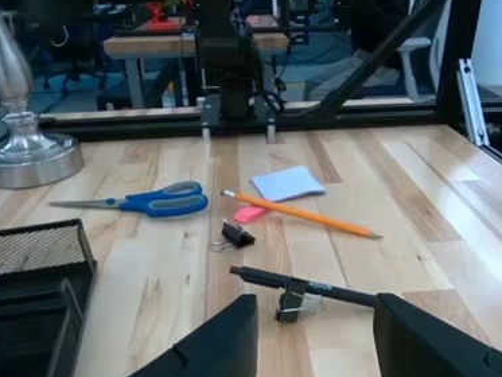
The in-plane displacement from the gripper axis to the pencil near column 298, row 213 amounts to 1.0 centimetres right and 7.9 centimetres down.
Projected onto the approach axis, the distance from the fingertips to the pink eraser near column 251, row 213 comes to 37.0 centimetres.
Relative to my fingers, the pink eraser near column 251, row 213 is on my left.
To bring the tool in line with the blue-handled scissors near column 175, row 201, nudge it left.
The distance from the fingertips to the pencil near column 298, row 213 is 37.1 centimetres.
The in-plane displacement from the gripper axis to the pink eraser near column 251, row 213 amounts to 4.2 centimetres left and 8.2 centimetres down.
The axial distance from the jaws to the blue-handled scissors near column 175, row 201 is 38.4 centimetres.
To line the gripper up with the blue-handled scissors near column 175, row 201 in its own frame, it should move 12.9 centimetres left and 7.2 centimetres down.
